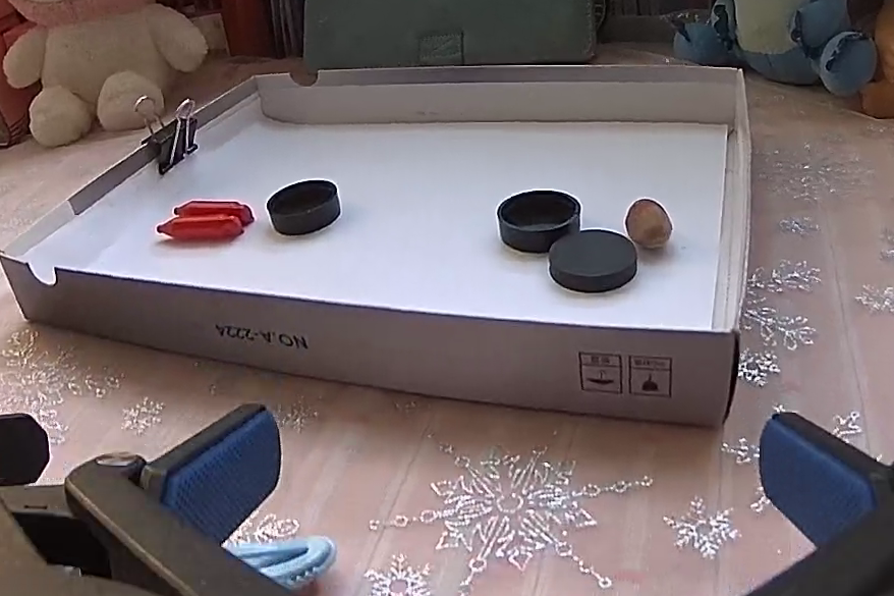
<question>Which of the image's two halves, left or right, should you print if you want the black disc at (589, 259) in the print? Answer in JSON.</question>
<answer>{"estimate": "right"}</answer>
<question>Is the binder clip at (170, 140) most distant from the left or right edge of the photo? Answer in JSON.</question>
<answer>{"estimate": "right"}</answer>
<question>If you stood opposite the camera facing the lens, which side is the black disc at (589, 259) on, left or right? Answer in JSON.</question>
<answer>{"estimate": "left"}</answer>
